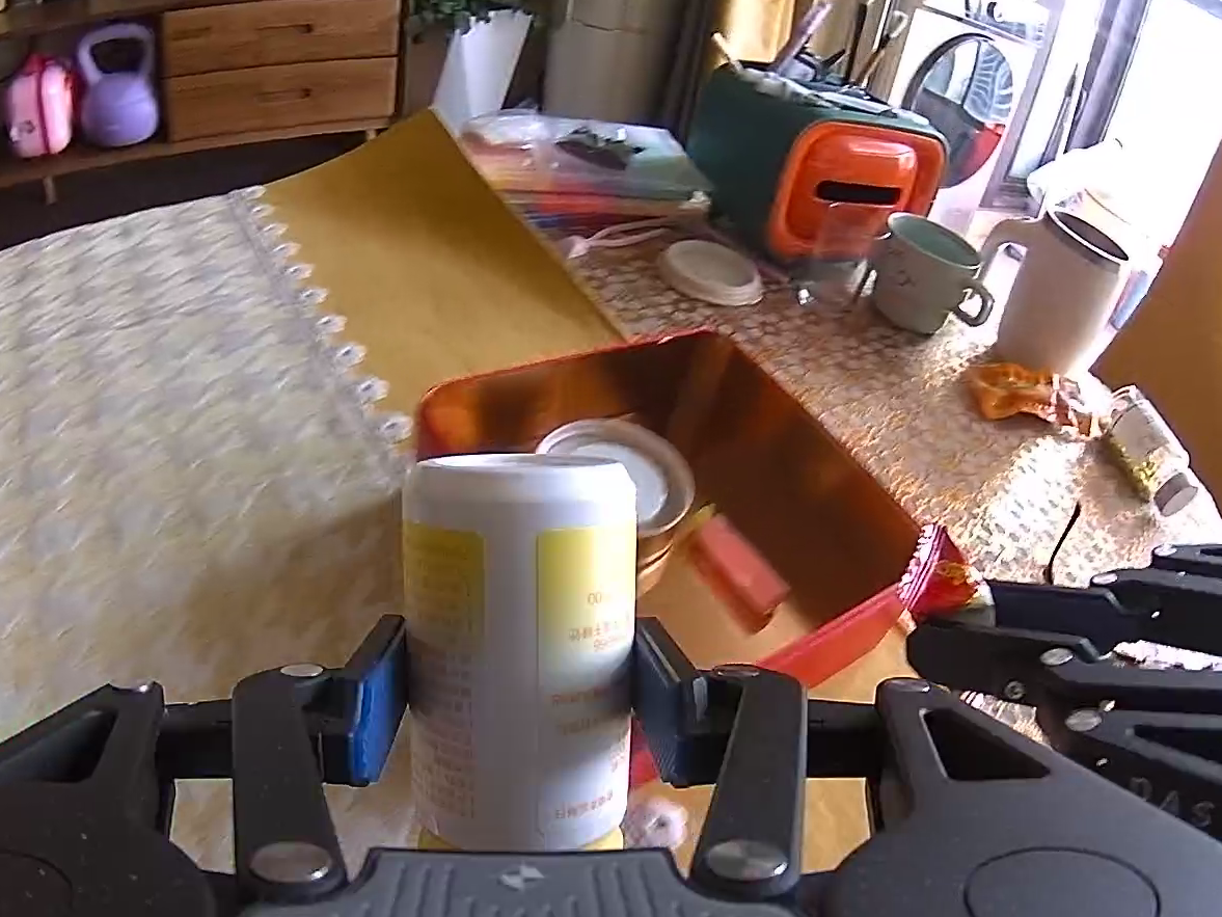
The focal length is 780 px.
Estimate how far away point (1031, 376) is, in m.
0.53
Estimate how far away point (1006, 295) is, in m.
0.56
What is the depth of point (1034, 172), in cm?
219.5
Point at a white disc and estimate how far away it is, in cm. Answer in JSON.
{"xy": [710, 270], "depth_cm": 58.2}
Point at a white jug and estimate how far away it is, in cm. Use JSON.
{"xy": [1058, 301], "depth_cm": 50.3}
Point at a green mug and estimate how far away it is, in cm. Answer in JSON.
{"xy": [928, 270], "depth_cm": 53.2}
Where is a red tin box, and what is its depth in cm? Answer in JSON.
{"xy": [788, 421], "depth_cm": 38.7}
